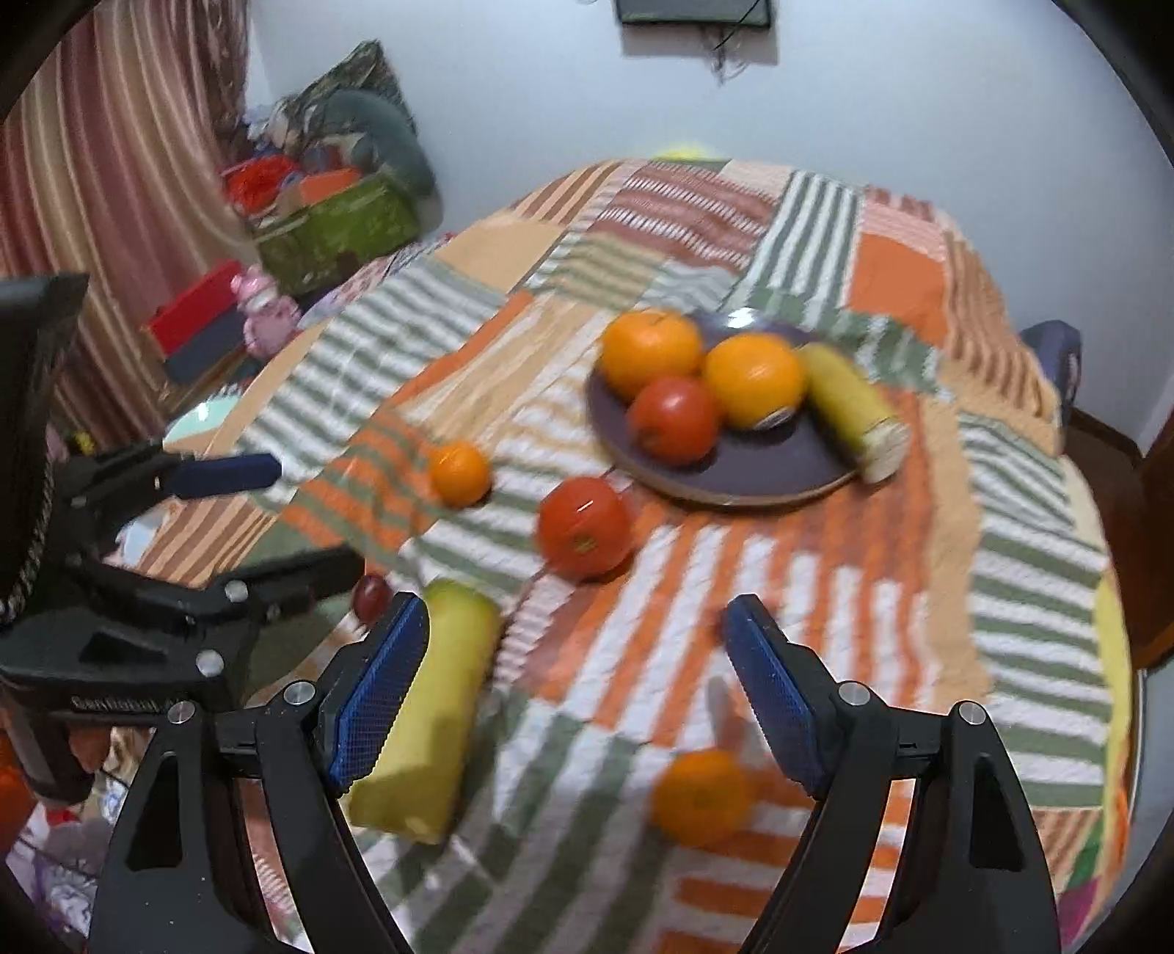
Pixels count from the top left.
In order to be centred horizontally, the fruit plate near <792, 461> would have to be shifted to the left.
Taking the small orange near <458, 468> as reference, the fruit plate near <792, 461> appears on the right side in the photo.
